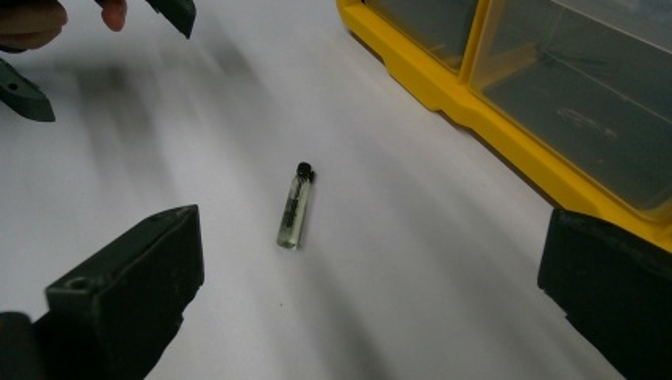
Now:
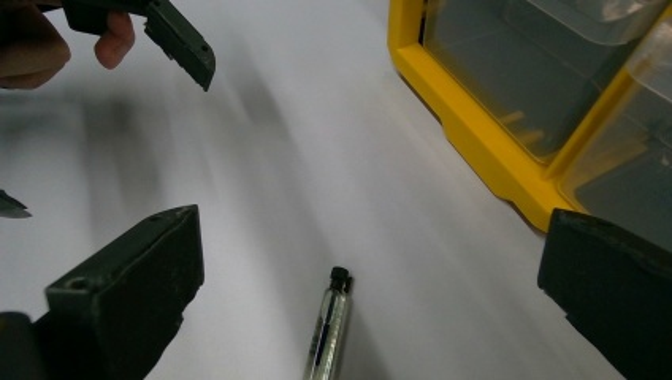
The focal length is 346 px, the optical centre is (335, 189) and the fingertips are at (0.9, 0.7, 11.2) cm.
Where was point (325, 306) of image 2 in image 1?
[293, 189]
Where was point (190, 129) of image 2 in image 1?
[175, 83]
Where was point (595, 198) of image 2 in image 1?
[502, 97]
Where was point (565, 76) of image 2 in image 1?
out of view
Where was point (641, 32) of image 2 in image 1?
out of view
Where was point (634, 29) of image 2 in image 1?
out of view
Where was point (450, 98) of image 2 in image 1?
[387, 38]
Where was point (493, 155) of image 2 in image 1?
[422, 74]
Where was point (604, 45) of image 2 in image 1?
out of view
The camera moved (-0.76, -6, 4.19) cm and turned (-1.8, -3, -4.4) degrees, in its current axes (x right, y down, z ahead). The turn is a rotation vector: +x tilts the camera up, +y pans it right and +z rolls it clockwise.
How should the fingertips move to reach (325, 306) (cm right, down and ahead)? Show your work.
Match in image 1: (293, 189)
Lens distortion: small
With the camera's turn undone = (293, 189) rotated by (1.8, 3, 4.4) degrees = (312, 176)
Parallax in y = 176 - 306 = -130 px
Pixels from centre = 176 - 189 = -13 px
Depth = (focal length × move down - pixels from centre × move ahead) / parallax = (346 × (-6) - (-13) × 4.19) / (-130) = (-2076 - (-54.47)) / (-130) = -2021.53 / (-130) = 15.6 cm
Right of the camera = (x - centre x) × depth / focal length = (325 - 335) × 15.6 / 346 = -0.5 cm
Down from the camera = (y - centre y) × depth / focal length = (306 - 189) × 15.6 / 346 = 5.3 cm
Offset = (right, down, depth) - fingertips = (-0.5, 5.3, 15.6) - (0.9, 0.7, 11.2) = (-1.4, 4.6, 4.4) cm
If I closed now, would that point be between the fingertips? no
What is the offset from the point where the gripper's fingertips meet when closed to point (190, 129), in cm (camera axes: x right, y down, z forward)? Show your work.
Match in image 1: (175, 83)
Lens distortion: small
With the camera's turn undone = (175, 83) rotated by (1.8, 3, 4.4) degrees = (204, 62)
Parallax in y = 62 - 129 = -67 px
Pixels from centre = 62 - 189 = -127 px
Depth = (focal length × move down - pixels from centre × move ahead) / parallax = (346 × (-6) - (-127) × 4.19) / (-67) = (-2076 - (-532.13)) / (-67) = -1543.87 / (-67) = 23.0 cm
Right of the camera = (x - centre x) × depth / focal length = (190 - 335) × 23.0 / 346 = -9.6 cm
Down from the camera = (y - centre y) × depth / focal length = (129 - 189) × 23.0 / 346 = -4.0 cm
Offset = (right, down, depth) - fingertips = (-9.6, -4.0, 23.0) - (0.9, 0.7, 11.2) = (-10.5, -4.7, 11.8) cm
If I closed now, would that point be between the fingertips? no
